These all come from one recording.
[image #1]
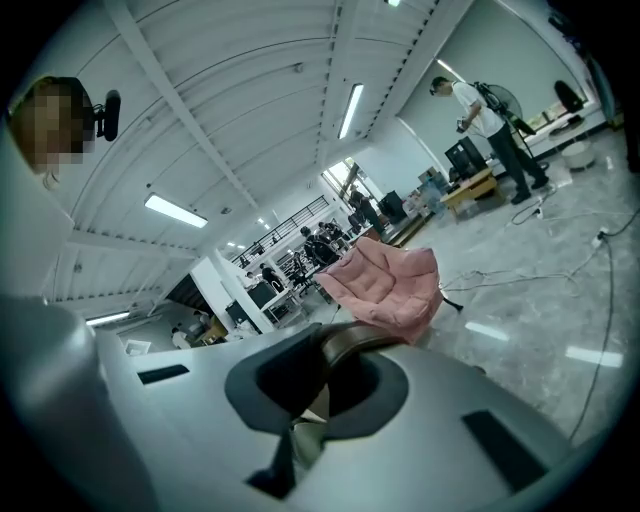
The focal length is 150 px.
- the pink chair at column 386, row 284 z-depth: 1.1 m
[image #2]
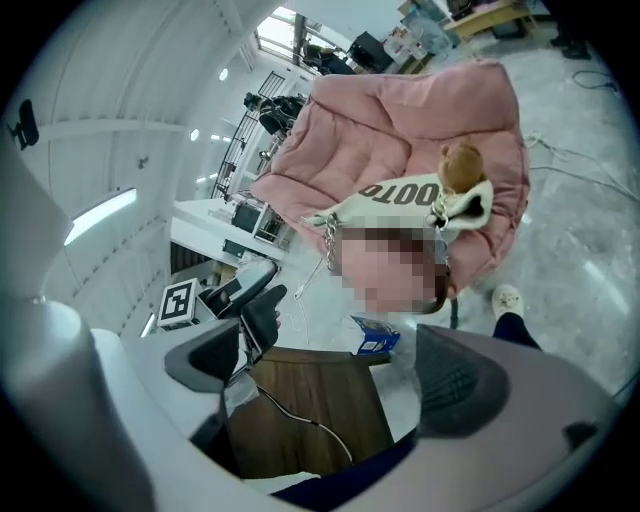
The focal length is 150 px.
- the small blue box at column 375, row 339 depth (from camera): 0.5 m
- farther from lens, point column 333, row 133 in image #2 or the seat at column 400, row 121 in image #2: Point column 333, row 133 in image #2
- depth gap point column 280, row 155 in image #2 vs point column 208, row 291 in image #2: 0.4 m
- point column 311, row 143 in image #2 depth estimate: 0.5 m
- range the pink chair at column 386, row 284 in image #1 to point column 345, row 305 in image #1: 0.4 m
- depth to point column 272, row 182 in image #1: 3.0 m
